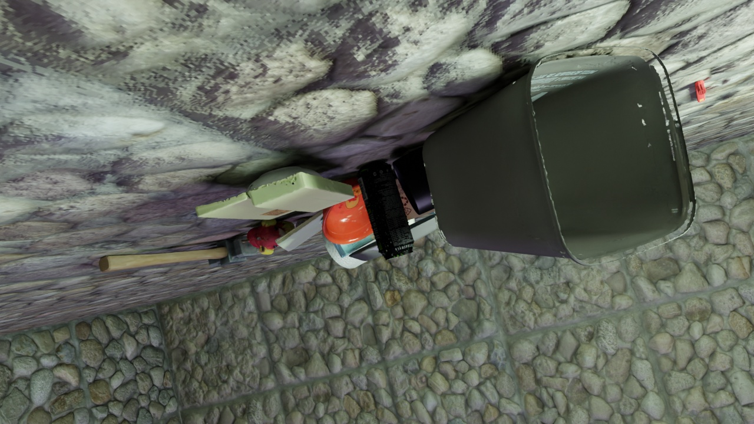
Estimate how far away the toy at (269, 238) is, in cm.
106.6
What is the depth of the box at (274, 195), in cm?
66.4
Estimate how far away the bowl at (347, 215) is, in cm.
85.9
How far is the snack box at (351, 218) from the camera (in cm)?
94.0
